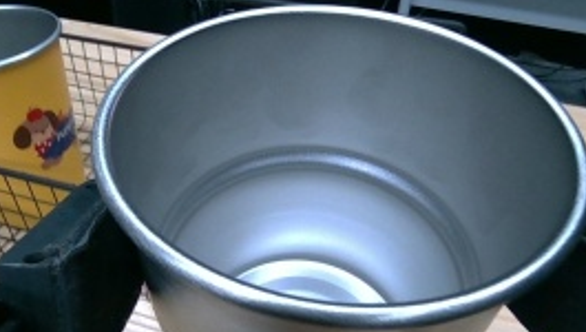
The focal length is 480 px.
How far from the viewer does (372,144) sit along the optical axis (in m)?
0.119

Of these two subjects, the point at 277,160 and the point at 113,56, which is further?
the point at 113,56

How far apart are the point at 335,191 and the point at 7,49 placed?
0.253 metres

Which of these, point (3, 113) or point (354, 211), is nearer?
point (354, 211)

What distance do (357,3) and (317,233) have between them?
61.37 inches

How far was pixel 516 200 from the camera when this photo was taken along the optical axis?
9.0 cm

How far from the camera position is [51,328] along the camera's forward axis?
6.4 centimetres

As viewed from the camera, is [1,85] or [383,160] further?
[1,85]

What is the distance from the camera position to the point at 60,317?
6.4 centimetres

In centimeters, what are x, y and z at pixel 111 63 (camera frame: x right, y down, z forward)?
(-17.7, -10.0, 46.4)

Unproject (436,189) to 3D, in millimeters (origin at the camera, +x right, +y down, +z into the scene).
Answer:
(33, 5, 111)

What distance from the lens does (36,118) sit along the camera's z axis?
0.248 meters

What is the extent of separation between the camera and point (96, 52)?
48.4 cm

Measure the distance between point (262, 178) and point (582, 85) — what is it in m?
2.053

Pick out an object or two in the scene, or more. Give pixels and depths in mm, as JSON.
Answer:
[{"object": "silver metal cup", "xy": [330, 218], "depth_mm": 129}]

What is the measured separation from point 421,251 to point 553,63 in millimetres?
2163

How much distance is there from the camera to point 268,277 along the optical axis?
130 mm

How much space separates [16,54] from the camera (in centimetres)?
28.5
